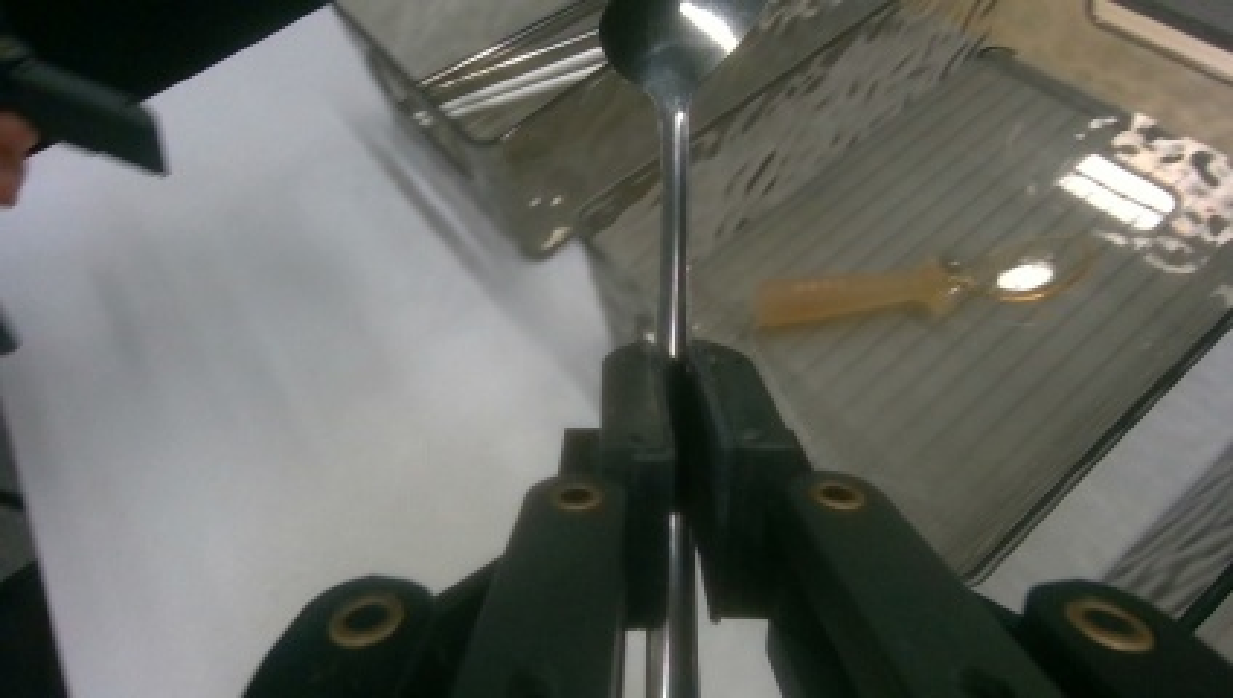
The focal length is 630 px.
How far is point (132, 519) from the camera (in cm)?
26.3
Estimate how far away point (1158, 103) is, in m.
0.281
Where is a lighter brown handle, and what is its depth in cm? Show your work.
Pixel: (798, 301)
Opposite edges: (758, 302), (958, 286)
Apparent span = √((958 − 758)² + (302 − 286)²) = 201 px
Actual span ≈ 8.1 cm
Distance = focal length × actual span / apparent span = 630 × 8.1 / 201 = 25.4 cm
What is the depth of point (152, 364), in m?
0.299
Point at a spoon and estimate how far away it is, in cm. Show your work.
Pixel: (1030, 269)
Opposite edges: (756, 314), (1092, 260)
Apparent span = √((1092 − 756)² + (314 − 260)²) = 340 px
Actual span ≈ 14.1 cm
Distance = focal length × actual span / apparent span = 630 × 14.1 / 340 = 26.1 cm
